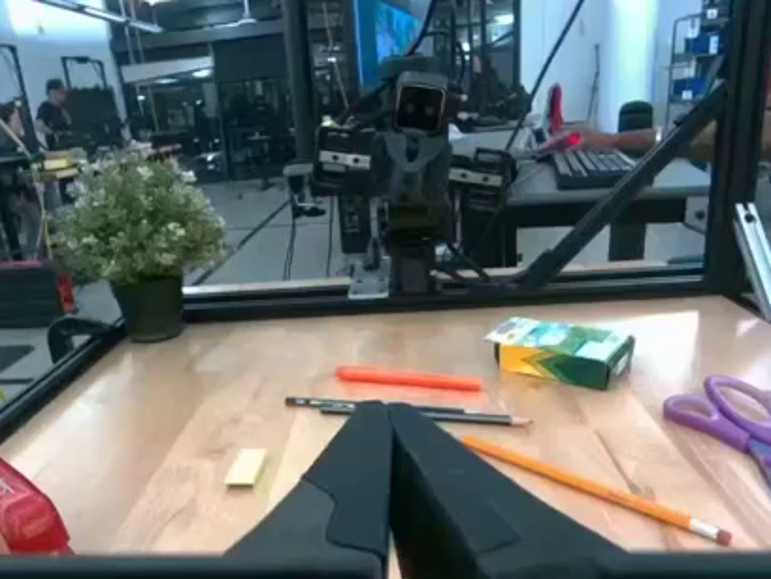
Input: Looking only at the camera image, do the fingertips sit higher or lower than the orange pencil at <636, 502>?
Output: higher
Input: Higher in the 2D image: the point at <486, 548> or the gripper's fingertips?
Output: the gripper's fingertips
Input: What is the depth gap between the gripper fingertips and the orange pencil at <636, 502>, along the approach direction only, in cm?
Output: 21.3 cm
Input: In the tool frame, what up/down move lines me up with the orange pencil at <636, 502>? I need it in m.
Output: down 0.170 m
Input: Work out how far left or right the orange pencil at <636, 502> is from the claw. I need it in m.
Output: right 0.173 m
